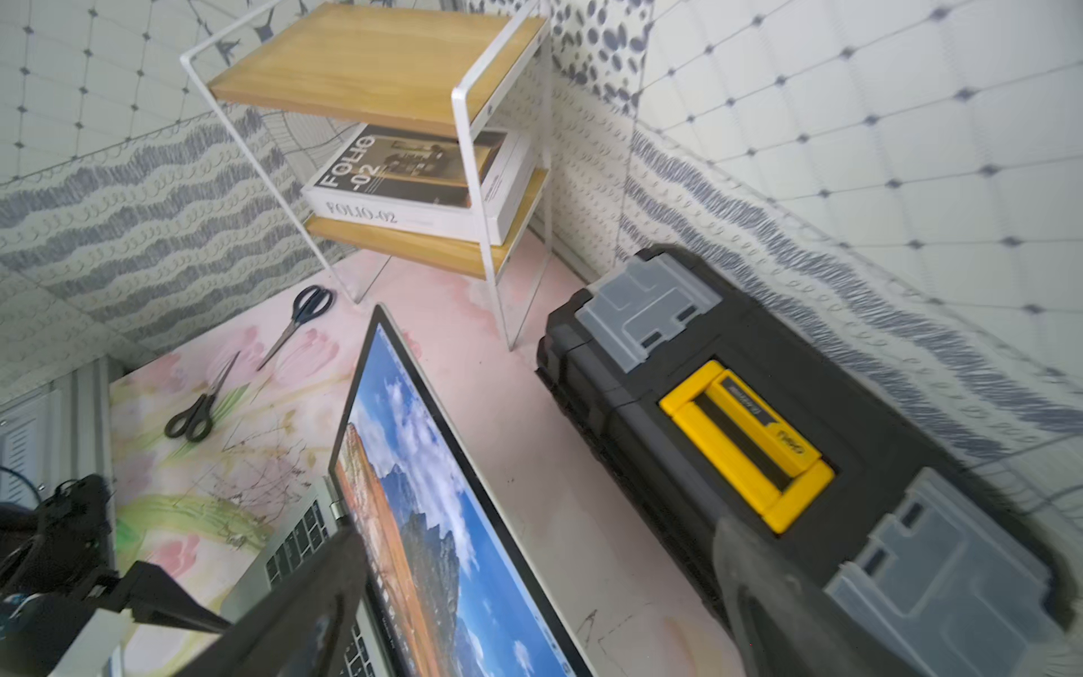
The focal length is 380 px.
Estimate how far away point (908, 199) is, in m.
0.262
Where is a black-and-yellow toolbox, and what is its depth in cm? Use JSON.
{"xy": [723, 421], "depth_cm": 31.9}
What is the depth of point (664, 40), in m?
0.352
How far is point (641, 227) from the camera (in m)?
0.506
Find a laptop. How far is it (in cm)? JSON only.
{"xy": [457, 614], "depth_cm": 23.0}
